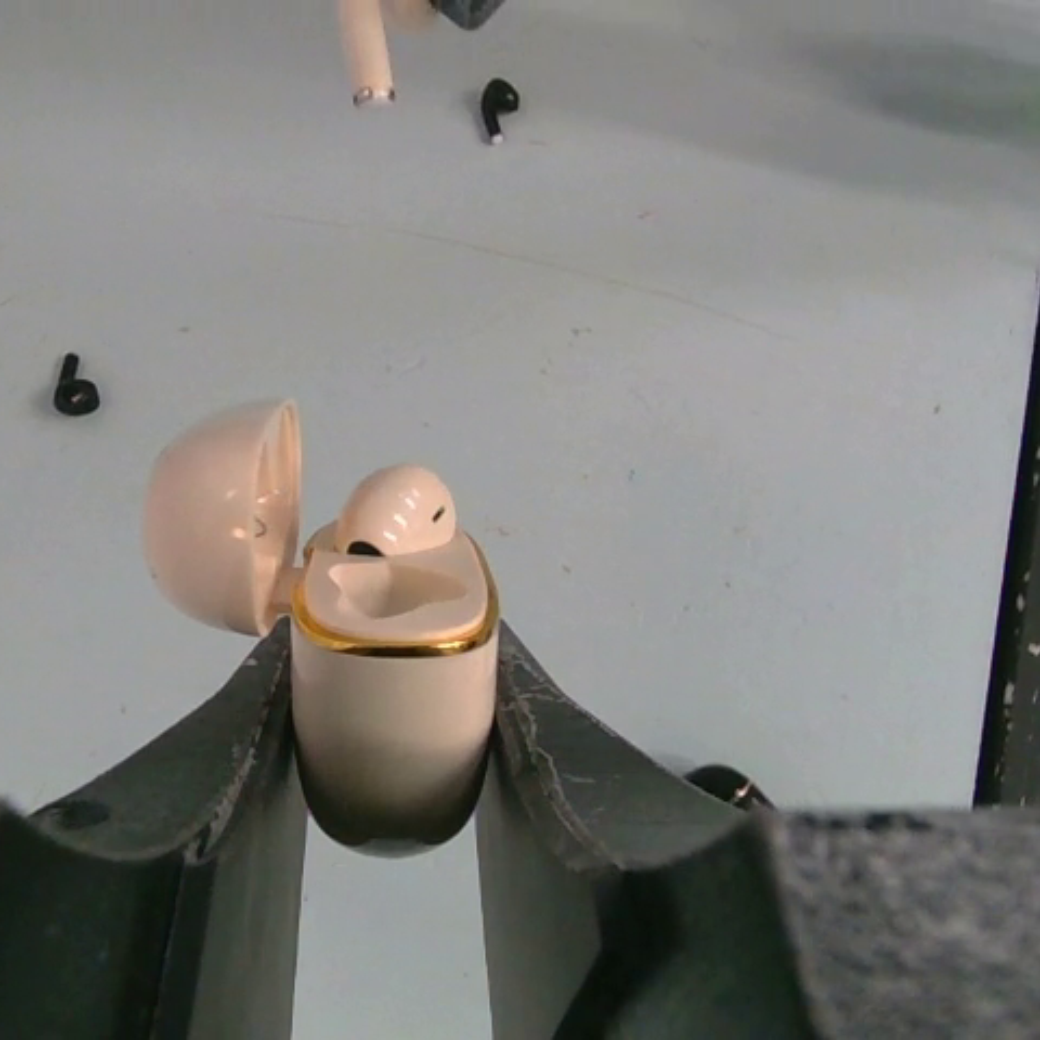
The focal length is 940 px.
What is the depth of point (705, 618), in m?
0.349
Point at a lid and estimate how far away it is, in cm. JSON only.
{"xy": [222, 518], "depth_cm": 9.1}
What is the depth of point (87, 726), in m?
0.337
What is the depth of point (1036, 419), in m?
0.377
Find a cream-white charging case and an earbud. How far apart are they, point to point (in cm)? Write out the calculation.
Cream-white charging case: pixel (393, 633), depth ≈ 9.3 cm
Earbud: pixel (399, 521), depth ≈ 11.7 cm
Gap in the image plane ≈ 1.1 cm
Depth gap = 11.7 - 9.3 = 2.4 cm
Straight-line distance = sqrt(gap in the image plane^2 + depth gap^2) = sqrt(1.1^2 + 2.4^2) = 2.6 cm
